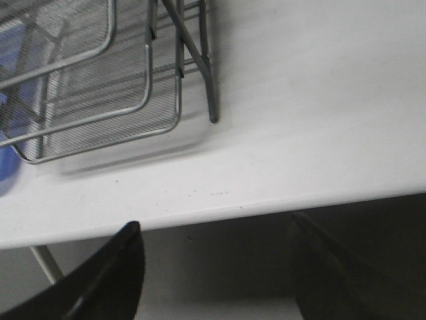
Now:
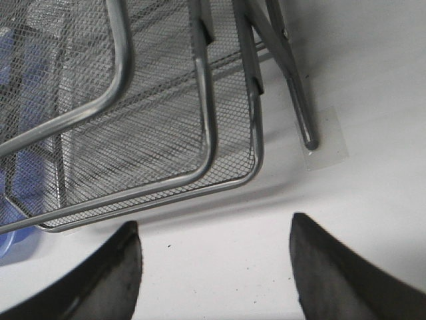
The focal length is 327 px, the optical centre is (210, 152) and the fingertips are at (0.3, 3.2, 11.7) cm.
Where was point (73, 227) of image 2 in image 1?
[50, 160]
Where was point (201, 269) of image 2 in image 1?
[136, 194]
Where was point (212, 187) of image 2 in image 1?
[149, 133]
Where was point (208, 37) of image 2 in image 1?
[153, 36]
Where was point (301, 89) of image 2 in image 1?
[212, 88]
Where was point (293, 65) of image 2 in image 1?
[209, 74]
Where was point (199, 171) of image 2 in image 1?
[140, 105]
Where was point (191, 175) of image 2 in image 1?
[134, 107]
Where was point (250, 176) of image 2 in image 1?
[172, 126]
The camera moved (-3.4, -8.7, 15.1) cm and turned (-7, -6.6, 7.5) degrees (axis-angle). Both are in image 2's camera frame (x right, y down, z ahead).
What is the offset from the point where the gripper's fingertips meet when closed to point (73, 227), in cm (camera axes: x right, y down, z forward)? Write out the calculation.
Match in image 1: (50, 160)
Lens distortion: small
Corrected for the turn = (50, 160) rotated by (7, 6.6, -7.5) degrees = (94, 138)
Parallax in y = 138 − 227 = -89 px
Pixels from centre = 138 − 152 = -14 px
Depth = (focal length × move down − pixels from centre × move ahead) / parallax = (327 × (-8.7) − (-14) × 15.1) / (-89) = (-2844.9 − (-211.4)) / (-89) = -2633.5 / (-89) = 29.6 cm
Right of the camera = (x − centre x) × depth / focal length = (73 − 210) × 29.6 / 327 = -12.4 cm
Down from the camera = (y − centre y) × depth / focal length = (227 − 152) × 29.6 / 327 = 6.8 cm
Offset = (right, down, depth) − fingertips = (-12.4, 6.8, 29.6) − (0.3, 3.2, 11.7) = (-12.7, 3.6, 17.9) cm
If I closed now, would that point be between the fingertips? no
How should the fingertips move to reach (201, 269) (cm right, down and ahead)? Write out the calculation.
Match in image 1: (136, 194)
Lens distortion: small
Corrected for the turn = (136, 194) rotated by (7, 6.6, -7.5) degrees = (179, 160)
Parallax in y = 160 − 269 = -109 px
Pixels from centre = 160 − 152 = 8 px
Depth = (focal length × move down − pixels from centre × move ahead) / parallax = (327 × (-8.7) − 8 × 15.1) / (-109) = (-2844.9 − 120.8) / (-109) = -2965.7 / (-109) = 27.2 cm
Right of the camera = (x − centre x) × depth / focal length = (201 − 210) × 27.2 / 327 = -0.7 cm
Down from the camera = (y − centre y) × depth / focal length = (269 − 152) × 27.2 / 327 = 9.7 cm
Offset = (right, down, depth) − fingertips = (-0.7, 9.7, 27.2) − (0.3, 3.2, 11.7) = (-1.0, 6.5, 15.5) cm
If I closed now, would that point be between the fingertips? no
